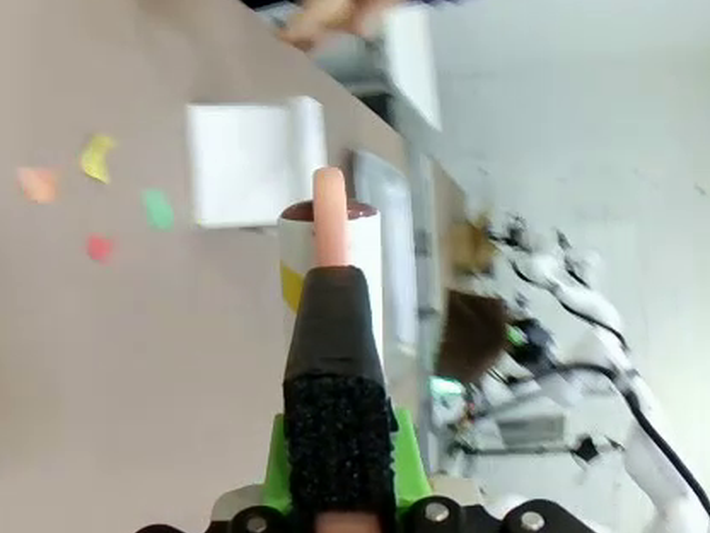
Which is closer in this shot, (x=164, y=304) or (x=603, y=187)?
(x=164, y=304)

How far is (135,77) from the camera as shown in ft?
1.409

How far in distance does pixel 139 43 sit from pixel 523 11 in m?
3.499

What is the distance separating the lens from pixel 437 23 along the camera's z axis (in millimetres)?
3773

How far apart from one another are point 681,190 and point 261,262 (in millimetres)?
3762

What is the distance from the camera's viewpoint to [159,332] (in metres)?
0.443

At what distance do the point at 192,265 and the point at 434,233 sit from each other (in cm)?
193.3

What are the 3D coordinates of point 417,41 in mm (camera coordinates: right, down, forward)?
(196, -689, 1807)

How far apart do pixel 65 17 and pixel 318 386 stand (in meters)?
0.355

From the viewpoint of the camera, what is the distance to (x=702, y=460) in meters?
3.540

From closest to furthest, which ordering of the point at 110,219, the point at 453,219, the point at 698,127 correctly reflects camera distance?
1. the point at 110,219
2. the point at 453,219
3. the point at 698,127

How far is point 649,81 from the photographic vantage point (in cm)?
366.3

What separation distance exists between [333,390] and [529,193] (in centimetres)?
414.6

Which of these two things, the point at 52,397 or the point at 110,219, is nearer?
the point at 52,397

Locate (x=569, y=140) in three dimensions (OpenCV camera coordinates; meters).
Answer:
(1.438, -0.845, 3.919)

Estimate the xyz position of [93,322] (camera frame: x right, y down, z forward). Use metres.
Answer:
(-0.169, 0.035, 0.371)

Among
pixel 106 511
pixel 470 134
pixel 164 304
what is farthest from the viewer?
pixel 470 134

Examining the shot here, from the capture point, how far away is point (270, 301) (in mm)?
631

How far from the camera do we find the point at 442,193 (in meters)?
2.616

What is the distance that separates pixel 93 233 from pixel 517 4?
355.6 centimetres

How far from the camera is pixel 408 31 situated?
1706 mm

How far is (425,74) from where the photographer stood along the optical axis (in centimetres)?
187.5
